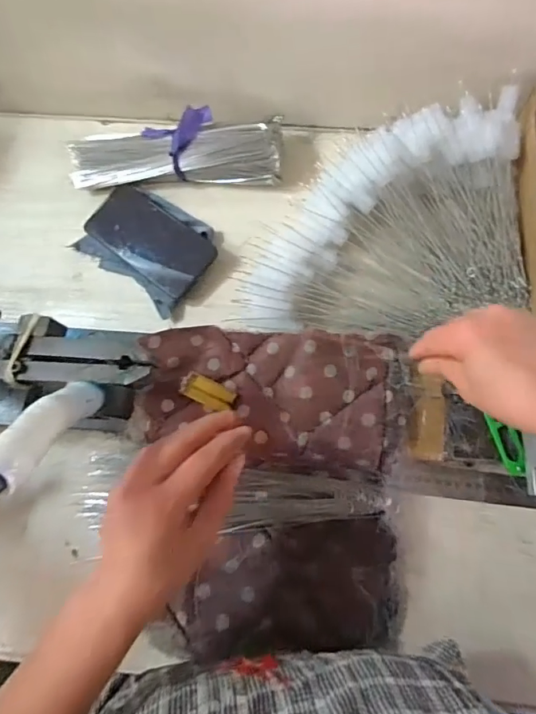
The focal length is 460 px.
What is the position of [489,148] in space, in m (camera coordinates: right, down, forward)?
(0.253, -0.238, 0.470)

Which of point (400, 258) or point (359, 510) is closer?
point (359, 510)

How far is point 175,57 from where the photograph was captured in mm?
511

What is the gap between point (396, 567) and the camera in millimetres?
451

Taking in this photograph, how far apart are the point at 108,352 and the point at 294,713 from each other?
25.3 cm

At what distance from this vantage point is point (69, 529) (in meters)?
0.510

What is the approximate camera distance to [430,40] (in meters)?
0.458

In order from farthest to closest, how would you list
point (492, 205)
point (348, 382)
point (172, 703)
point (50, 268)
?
point (50, 268)
point (492, 205)
point (348, 382)
point (172, 703)

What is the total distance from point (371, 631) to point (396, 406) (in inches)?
7.46

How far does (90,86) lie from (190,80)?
5.85 inches

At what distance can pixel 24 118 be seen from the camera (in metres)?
0.623

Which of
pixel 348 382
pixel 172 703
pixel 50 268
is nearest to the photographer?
pixel 172 703

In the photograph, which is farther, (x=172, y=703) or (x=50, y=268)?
(x=50, y=268)

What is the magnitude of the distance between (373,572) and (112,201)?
1.631 feet

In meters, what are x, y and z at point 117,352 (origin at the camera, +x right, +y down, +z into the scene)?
(-0.112, -0.008, 0.364)

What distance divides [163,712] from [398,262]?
43.0cm

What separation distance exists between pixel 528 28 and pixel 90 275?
56.5 centimetres

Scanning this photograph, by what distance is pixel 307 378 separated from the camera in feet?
1.452

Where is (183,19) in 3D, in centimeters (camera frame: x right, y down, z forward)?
(-9.8, -39.0, 48.0)

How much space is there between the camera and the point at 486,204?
19.09 inches

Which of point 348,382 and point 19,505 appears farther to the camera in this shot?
point 19,505

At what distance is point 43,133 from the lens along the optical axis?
2.009 ft

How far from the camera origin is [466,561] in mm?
461
